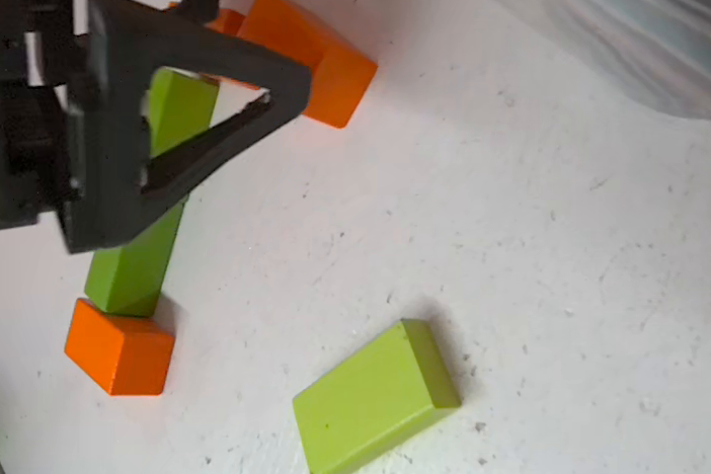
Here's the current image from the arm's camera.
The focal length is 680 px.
Prompt: Estimate the camera's range to the orange block at column 117, row 349. Give it in cm.
Response: 33.2 centimetres

Prompt: Tell me how wide the light green block at column 388, row 392 is. Give it in cm.
Response: 3.2 centimetres

Prompt: What is the distance between the orange block at column 117, row 349 and the light green block at column 388, row 392, measured point to point? Give it in cm.
Response: 16.0 centimetres

